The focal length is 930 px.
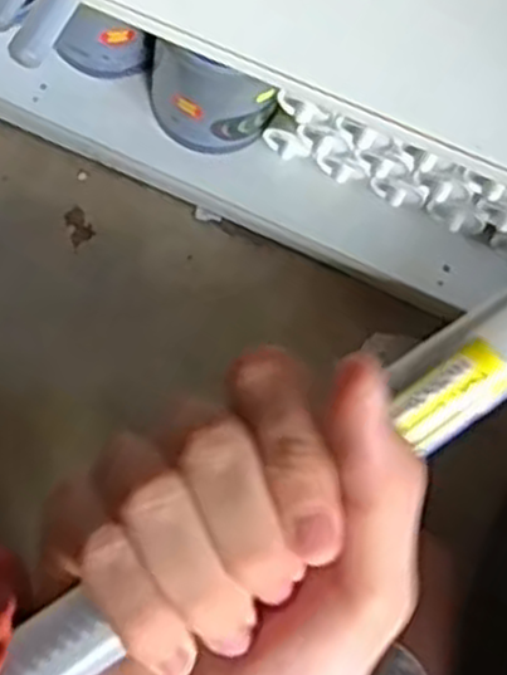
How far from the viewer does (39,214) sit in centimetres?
84.6

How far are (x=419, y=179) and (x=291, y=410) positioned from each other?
57.3cm

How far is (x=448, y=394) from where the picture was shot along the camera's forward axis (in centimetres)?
25.0

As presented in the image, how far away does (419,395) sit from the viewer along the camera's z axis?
0.816 feet

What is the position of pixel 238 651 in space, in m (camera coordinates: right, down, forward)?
(-0.005, 0.074, 0.243)

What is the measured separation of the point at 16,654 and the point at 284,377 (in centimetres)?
9.3

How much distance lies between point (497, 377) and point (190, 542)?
90mm

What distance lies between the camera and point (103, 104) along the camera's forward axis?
0.82 meters

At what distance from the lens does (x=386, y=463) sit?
0.737 feet

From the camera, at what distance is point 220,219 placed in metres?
0.86

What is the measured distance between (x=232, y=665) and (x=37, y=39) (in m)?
0.36

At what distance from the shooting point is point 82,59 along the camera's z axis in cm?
78.6

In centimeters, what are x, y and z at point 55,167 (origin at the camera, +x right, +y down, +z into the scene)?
(-18.7, -16.0, 85.2)

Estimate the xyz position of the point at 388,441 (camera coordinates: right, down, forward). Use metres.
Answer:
(0.029, 0.022, 0.224)

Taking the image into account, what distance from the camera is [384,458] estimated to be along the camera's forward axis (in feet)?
0.74

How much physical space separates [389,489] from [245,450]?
1.31 inches

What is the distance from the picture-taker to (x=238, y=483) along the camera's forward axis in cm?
22.5

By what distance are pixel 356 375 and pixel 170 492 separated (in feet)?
0.17
